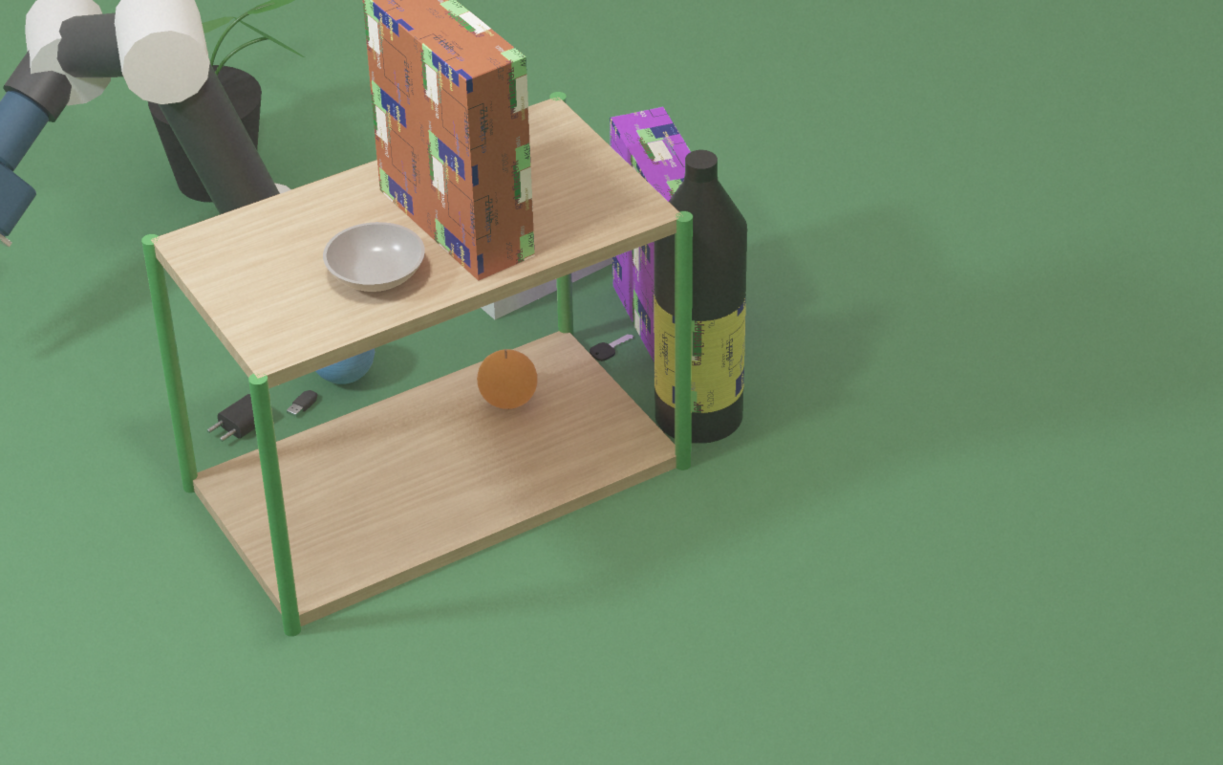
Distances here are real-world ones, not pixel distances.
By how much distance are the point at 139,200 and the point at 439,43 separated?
800mm

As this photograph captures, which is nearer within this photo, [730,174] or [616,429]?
[616,429]

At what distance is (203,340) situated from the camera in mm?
2674

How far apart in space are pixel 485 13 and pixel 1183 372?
1001 millimetres

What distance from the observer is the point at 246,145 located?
2502mm

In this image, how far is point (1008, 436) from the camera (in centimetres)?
254.3

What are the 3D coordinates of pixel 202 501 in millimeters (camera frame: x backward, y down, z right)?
(-2487, 114, -394)

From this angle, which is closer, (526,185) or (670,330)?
(526,185)

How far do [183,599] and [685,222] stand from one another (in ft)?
1.903

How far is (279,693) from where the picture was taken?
7.541 feet

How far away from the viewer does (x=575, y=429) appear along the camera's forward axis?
99.91 inches

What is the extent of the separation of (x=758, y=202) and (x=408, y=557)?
2.180 feet

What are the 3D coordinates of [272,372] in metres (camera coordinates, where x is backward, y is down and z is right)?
(-2.167, -0.008, -0.284)

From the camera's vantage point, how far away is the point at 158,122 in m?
2.793

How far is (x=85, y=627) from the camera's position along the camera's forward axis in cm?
236.4

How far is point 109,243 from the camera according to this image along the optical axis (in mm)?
2803

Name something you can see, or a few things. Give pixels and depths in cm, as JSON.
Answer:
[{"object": "plug", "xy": [302, 403], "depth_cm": 258.4}, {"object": "charger", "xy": [236, 419], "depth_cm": 255.0}]

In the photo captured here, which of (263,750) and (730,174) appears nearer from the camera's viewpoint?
(263,750)
